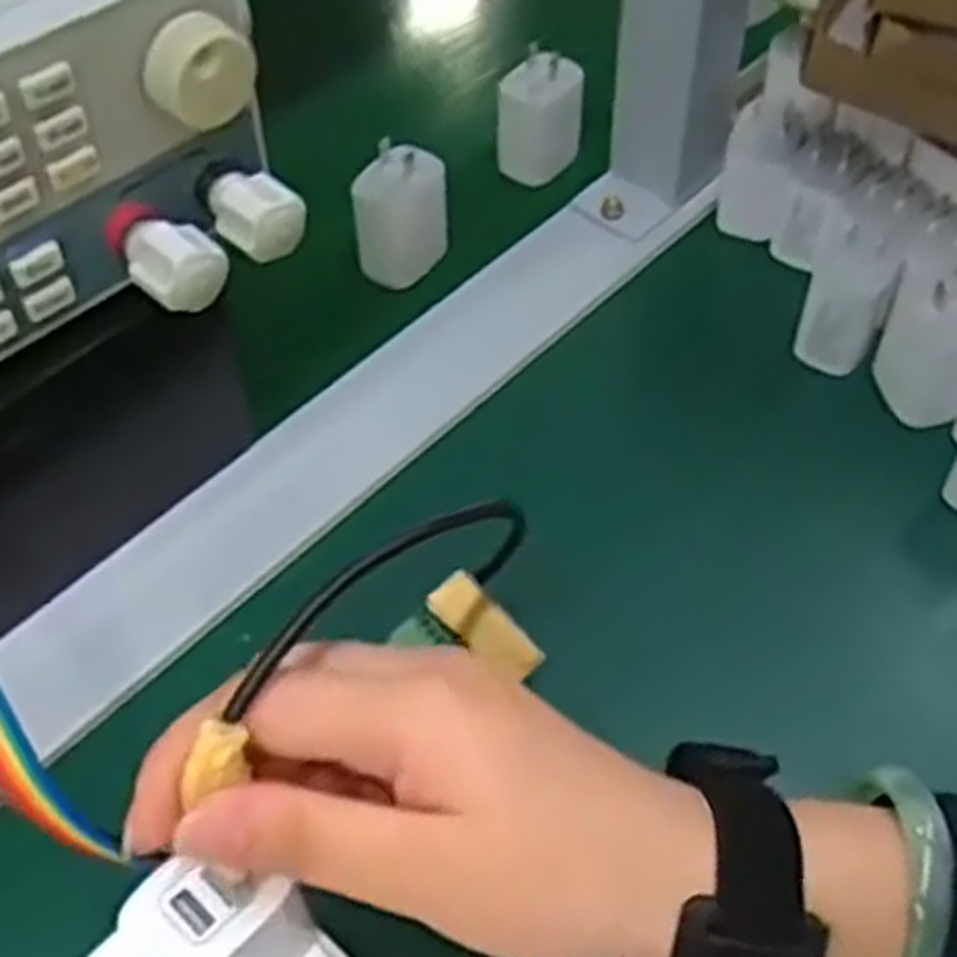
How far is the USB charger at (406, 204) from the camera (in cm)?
54.9
